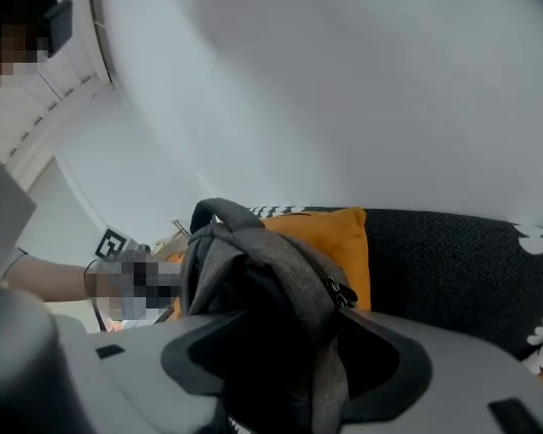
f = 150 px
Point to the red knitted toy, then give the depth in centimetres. I don't see the red knitted toy anywhere in the frame.
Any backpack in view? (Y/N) Y
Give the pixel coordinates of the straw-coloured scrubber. I can't answer that: there isn't a straw-coloured scrubber in the photo.
